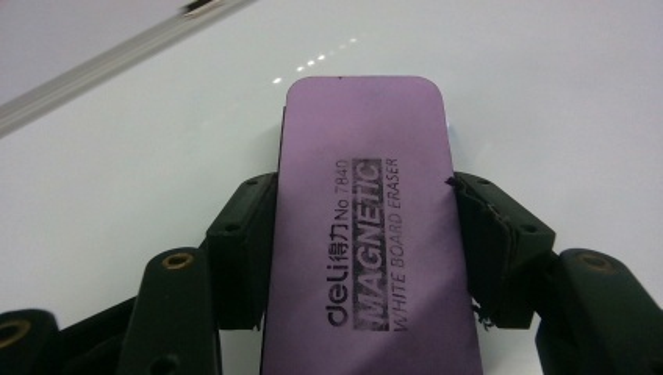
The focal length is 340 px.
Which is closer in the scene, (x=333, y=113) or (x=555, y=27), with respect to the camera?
(x=333, y=113)

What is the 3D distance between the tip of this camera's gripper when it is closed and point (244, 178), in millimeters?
49

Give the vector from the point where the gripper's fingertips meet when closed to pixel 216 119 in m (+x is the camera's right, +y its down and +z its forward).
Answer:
(-0.059, -0.037, 0.033)

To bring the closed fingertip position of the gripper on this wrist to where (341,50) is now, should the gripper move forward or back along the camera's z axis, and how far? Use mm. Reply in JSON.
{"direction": "forward", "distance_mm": 44}

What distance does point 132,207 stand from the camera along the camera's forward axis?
13.2 centimetres

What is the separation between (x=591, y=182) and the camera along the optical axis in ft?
0.40

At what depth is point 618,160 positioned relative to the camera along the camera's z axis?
0.411 ft

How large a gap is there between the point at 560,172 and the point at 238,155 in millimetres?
124

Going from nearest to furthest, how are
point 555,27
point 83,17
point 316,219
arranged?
point 316,219
point 555,27
point 83,17

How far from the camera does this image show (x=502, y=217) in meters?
0.07

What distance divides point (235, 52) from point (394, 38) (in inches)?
2.99

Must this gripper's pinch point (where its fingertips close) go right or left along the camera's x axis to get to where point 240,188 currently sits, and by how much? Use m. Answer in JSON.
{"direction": "left", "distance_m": 0.033}

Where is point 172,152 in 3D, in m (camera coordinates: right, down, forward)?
(-0.066, -0.015, 0.141)

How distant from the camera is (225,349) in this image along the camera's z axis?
0.348ft

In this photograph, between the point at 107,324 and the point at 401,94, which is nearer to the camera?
the point at 107,324

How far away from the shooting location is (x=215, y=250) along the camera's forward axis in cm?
6.7

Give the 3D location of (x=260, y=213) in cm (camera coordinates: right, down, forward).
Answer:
(-1.6, 0.6, 7.6)

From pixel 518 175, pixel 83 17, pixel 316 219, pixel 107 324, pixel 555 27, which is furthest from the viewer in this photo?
pixel 83 17

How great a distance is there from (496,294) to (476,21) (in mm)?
140

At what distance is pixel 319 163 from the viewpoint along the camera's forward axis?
9.1cm

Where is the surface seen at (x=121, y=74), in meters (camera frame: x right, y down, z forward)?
(-0.101, -0.054, 0.161)

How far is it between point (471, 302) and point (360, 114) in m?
0.06

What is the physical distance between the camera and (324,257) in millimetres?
80

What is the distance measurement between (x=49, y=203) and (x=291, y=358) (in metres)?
0.13

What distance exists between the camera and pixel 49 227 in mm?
131

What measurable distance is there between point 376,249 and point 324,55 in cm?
10.9
